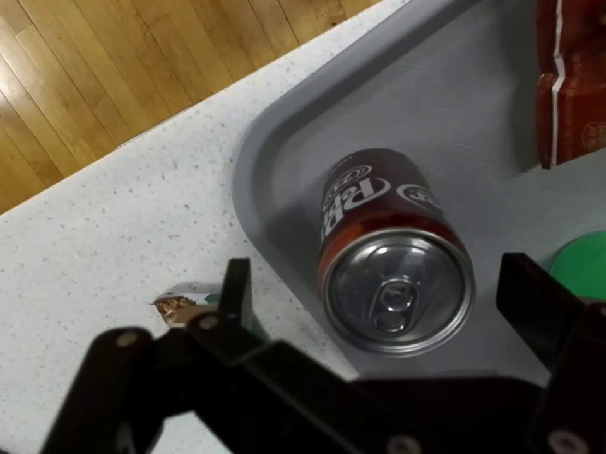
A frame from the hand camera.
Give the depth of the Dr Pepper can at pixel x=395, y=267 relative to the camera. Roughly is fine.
Roughly 16 centimeters.
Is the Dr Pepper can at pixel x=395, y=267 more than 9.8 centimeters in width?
No.
